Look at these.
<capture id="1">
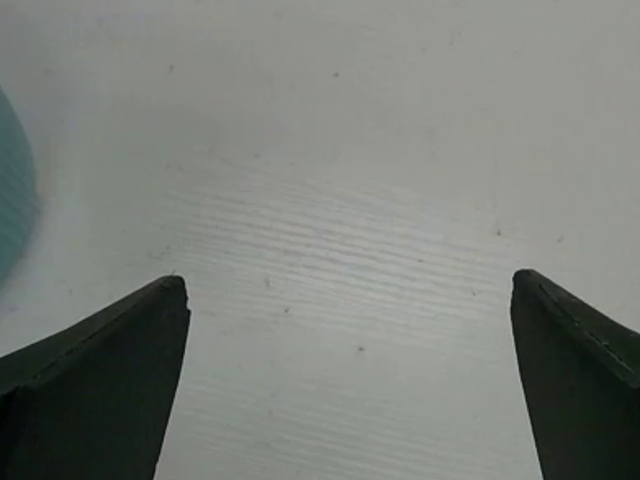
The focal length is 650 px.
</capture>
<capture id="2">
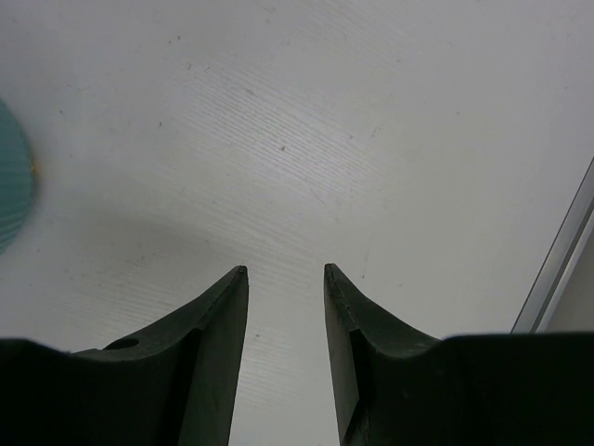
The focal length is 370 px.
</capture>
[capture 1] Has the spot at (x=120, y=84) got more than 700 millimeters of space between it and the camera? no
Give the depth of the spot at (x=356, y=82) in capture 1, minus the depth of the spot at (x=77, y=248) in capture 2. 107 millimeters
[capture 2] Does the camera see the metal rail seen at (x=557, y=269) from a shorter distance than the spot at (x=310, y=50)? no
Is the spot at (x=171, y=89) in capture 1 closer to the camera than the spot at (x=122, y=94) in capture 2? no
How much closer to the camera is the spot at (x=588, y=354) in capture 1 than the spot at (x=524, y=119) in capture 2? 234 millimeters
